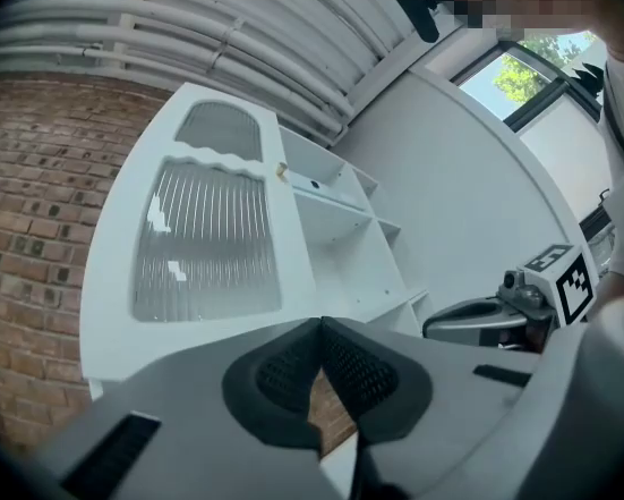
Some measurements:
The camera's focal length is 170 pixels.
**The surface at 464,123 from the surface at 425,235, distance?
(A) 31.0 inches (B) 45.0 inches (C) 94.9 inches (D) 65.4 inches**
(A)

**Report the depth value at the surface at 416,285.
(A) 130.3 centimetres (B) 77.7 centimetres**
(B)

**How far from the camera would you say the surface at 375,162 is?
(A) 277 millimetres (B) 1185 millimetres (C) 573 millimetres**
(B)

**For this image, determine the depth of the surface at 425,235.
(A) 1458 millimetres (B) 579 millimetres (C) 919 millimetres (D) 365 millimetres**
(C)

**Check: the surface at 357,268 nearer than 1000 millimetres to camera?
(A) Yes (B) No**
(A)

